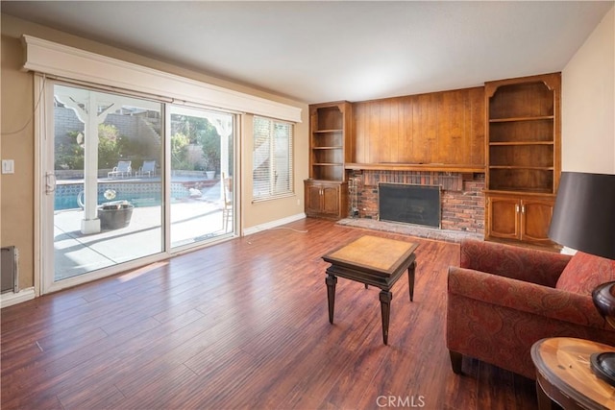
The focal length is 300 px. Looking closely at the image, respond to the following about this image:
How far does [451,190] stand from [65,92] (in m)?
5.59

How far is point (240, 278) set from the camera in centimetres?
326

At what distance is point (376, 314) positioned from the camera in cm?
252

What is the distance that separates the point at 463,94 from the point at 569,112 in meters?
1.64

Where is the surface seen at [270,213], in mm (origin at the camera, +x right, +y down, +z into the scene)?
(-710, 166, 5754)

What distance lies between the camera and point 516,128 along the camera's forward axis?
4785mm

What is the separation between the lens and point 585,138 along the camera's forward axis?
3125mm

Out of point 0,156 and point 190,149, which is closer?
point 0,156

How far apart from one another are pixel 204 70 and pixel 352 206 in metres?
3.89

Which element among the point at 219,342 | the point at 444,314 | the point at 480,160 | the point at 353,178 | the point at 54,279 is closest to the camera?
the point at 219,342

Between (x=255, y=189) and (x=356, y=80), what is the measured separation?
2507 mm

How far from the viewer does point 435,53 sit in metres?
3.40

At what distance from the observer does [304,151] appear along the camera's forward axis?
654 centimetres

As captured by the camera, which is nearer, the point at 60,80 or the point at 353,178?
the point at 60,80

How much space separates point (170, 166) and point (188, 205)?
0.70 m

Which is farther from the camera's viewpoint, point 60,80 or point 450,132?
point 450,132

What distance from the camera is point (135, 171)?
11.9 ft

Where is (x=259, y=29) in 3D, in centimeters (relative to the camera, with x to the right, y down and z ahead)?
(-44, -164, 280)

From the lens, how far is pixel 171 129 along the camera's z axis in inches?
156

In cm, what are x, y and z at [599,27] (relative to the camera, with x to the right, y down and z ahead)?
(265, -161, 272)

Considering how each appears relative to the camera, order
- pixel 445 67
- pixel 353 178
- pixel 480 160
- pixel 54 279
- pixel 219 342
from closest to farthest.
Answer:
pixel 219 342 < pixel 54 279 < pixel 445 67 < pixel 480 160 < pixel 353 178

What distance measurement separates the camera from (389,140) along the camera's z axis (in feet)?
19.5

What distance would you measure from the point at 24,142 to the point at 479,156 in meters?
5.96
